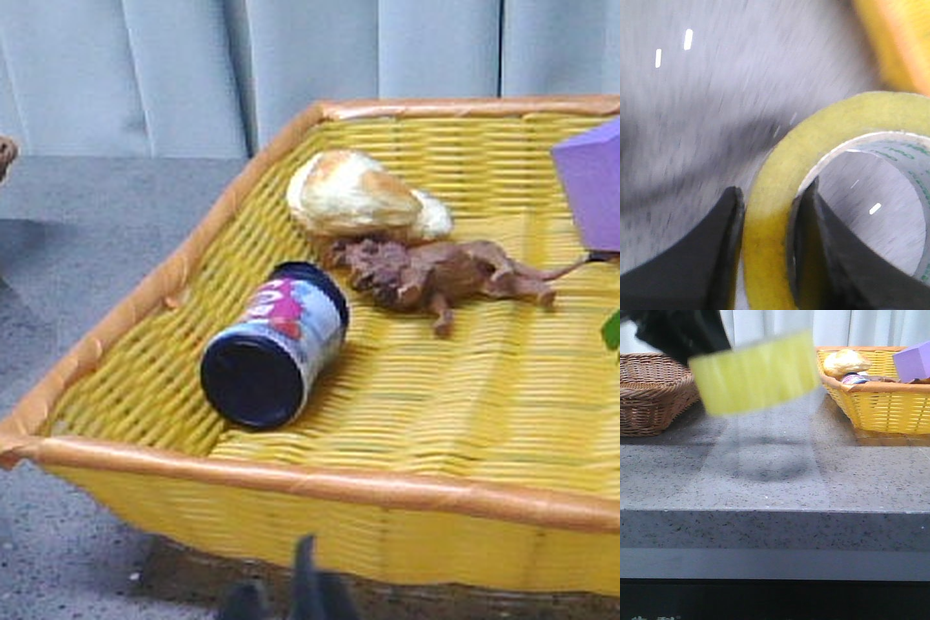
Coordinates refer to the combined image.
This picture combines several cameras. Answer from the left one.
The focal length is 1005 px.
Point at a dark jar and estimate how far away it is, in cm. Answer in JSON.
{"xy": [277, 346], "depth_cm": 41.5}
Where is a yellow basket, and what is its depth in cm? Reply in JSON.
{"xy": [436, 506], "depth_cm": 28.9}
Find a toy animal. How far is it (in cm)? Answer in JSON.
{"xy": [448, 277], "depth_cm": 51.2}
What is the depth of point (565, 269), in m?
0.529
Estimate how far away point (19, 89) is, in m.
0.843
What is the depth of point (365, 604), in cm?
35.1
